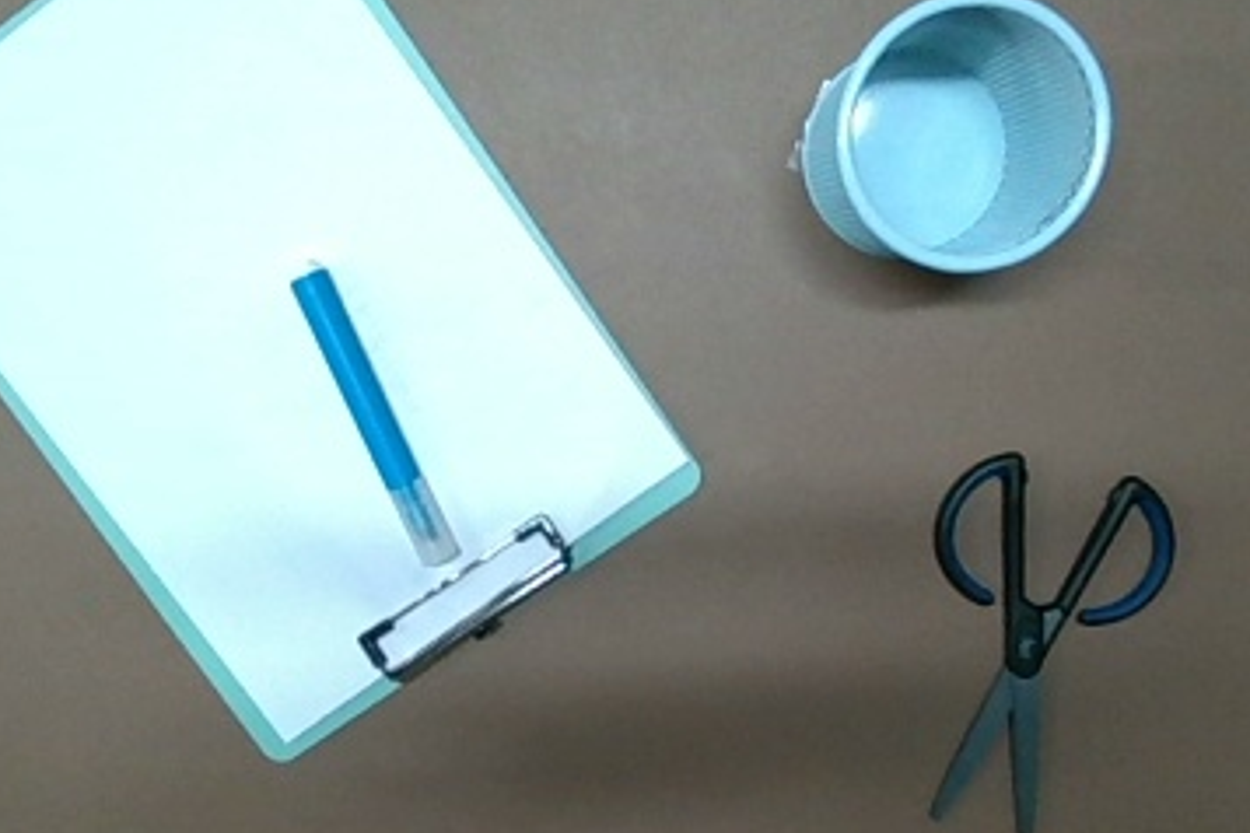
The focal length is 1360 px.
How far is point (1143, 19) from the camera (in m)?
0.527
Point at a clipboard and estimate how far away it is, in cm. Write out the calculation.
Position in the image: (250, 295)
Edges: (49, 462), (488, 155)
Size in pixels = sqrt((488 - 49)^2 + (462 - 155)^2) = 536 px
Real size ≈ 22.3 cm
Distance = focal length * real size / size in pixels = 1360 * 22.3 / 536 = 56.6 cm
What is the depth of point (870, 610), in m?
0.567
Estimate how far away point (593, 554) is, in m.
0.565
